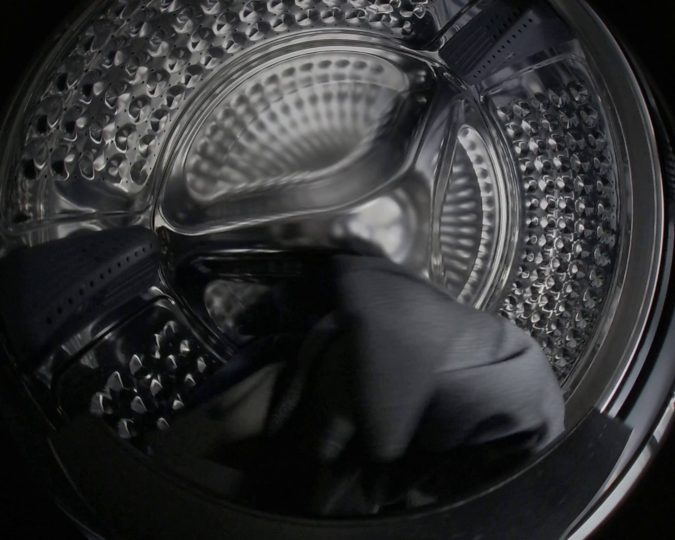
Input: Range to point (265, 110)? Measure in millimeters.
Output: ~142 mm
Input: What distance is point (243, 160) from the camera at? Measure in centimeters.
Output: ~15.2 cm
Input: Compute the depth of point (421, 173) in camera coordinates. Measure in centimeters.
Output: ~14.7 cm
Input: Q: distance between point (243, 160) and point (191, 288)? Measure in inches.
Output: ~6.1 in
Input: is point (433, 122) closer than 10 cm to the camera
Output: no
